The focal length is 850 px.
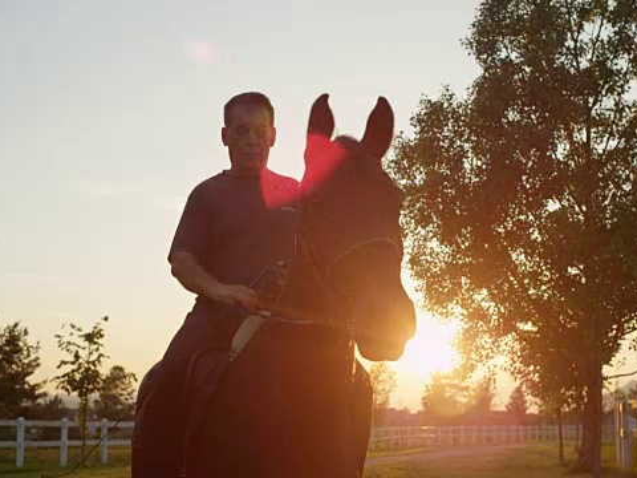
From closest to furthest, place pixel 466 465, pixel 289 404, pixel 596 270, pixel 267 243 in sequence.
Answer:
pixel 289 404 < pixel 267 243 < pixel 596 270 < pixel 466 465

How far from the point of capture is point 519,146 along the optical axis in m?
26.9

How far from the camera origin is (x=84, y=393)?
27.8 metres

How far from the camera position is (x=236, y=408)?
3714 mm

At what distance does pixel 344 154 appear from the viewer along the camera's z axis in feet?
11.7

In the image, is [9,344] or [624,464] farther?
[9,344]

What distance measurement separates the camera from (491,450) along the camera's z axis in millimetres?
49541

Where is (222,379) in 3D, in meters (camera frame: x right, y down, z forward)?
(-0.43, 0.62, 3.80)

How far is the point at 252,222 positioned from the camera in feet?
14.4

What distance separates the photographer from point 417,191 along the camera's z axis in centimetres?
2896

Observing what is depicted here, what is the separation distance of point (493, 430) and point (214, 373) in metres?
69.7

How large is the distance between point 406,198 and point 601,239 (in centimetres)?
658

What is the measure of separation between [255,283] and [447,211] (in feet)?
81.5

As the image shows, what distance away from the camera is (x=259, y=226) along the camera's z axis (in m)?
4.38

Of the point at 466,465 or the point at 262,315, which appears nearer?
the point at 262,315

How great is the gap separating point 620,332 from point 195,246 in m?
26.9

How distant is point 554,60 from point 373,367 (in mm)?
33089

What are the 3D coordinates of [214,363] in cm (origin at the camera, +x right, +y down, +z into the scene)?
(-48, 57, 396)

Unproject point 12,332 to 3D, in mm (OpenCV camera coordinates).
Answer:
(-19990, 6122, 56614)

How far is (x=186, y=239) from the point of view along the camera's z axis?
4397 millimetres

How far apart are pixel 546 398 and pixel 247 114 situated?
28188 millimetres

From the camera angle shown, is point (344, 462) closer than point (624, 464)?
Yes

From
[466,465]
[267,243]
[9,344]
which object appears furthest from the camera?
[9,344]
